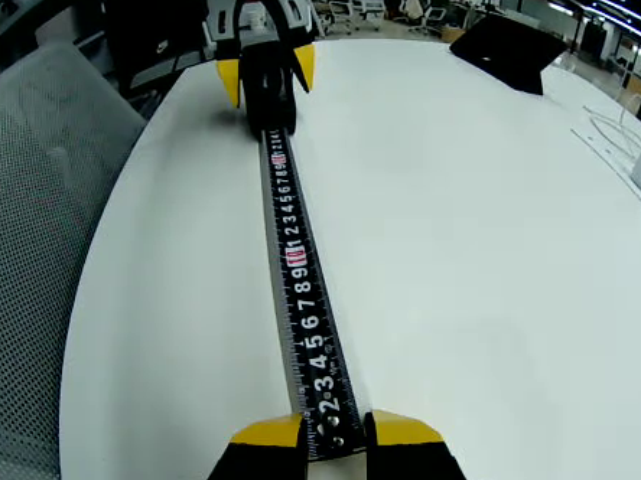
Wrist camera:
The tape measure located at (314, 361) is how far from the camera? 135 millimetres
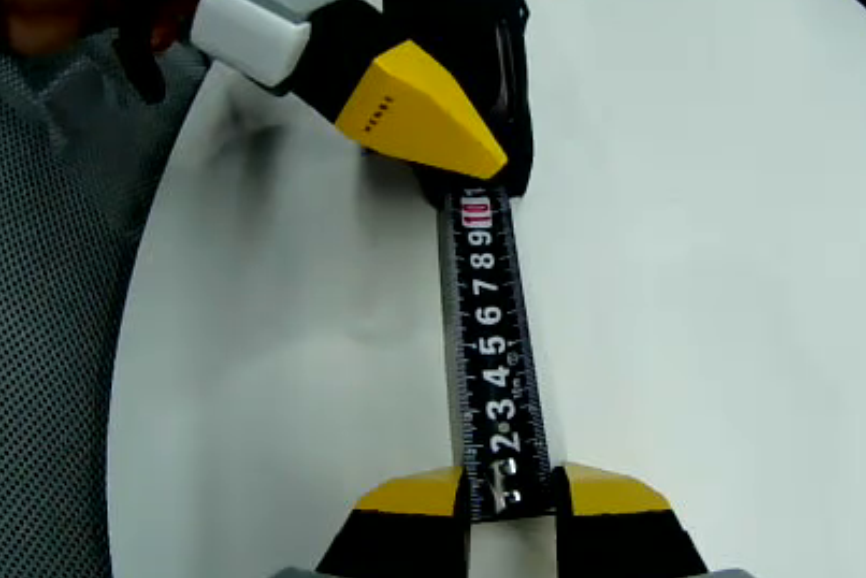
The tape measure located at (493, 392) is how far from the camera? 123 millimetres
